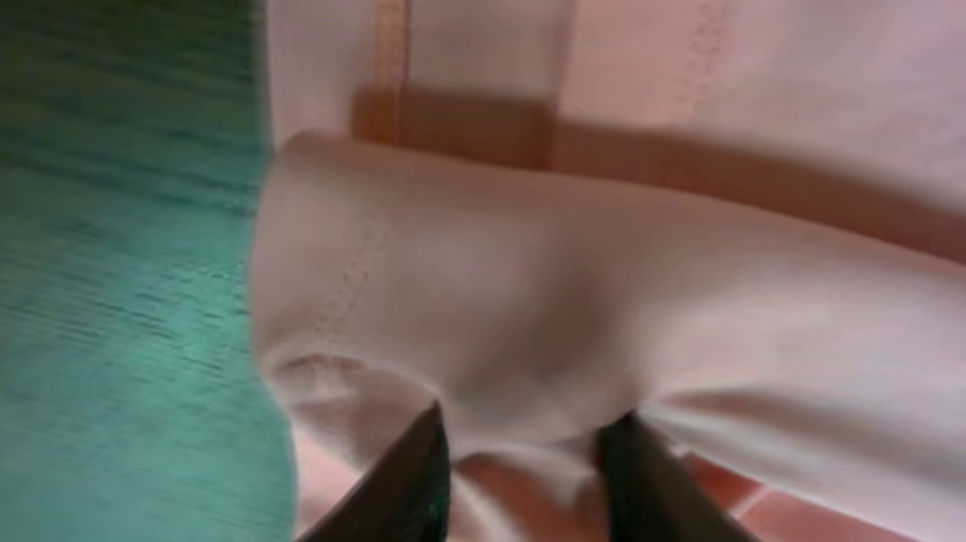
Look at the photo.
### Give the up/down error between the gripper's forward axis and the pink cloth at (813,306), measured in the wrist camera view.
up 2.9 centimetres

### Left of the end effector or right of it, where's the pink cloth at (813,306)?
right

